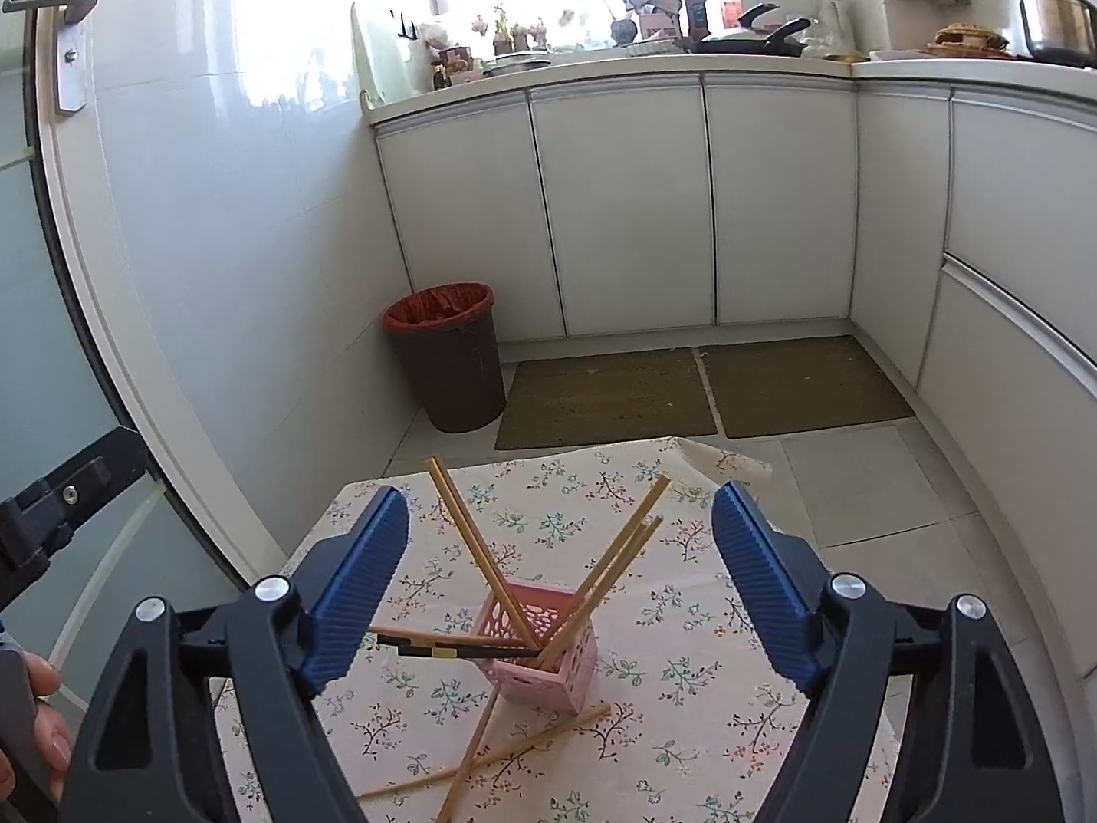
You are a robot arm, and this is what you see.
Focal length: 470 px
Question: Set the gripper width for the lined waste bin: how wide is it?
Answer: Around 22.4 cm across.

Question: Would you say the pink holder or the lined waste bin is farther from the camera?
Answer: The lined waste bin, it's more distant.

Question: Okay, and how long is the lined waste bin?
Answer: It's about 36.2 cm long.

Question: Checking: how far is the bamboo chopstick at pixel [589, 716] from my camera right now?
Answer: 30.5 cm or so.

Question: What's the straight distance from the bamboo chopstick at pixel [589, 716] over to the pink holder at pixel [524, 686]?
Answer: Looks like 6.8 cm.

